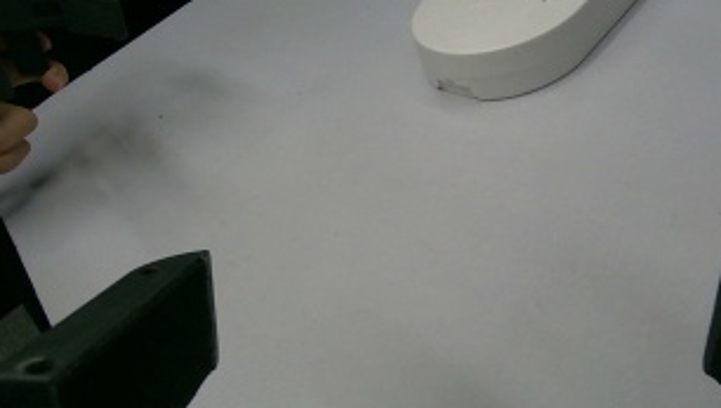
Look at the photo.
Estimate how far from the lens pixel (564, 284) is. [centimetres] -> Looks like 18.2 cm.
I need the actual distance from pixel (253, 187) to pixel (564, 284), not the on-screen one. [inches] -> Roughly 7.3 in.
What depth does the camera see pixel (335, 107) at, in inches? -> Roughly 12.7 in from the viewpoint.
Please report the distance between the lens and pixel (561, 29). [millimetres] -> Somewhere near 239 mm.
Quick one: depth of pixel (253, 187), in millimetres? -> It's about 302 mm away.
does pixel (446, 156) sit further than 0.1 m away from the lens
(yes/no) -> Yes.
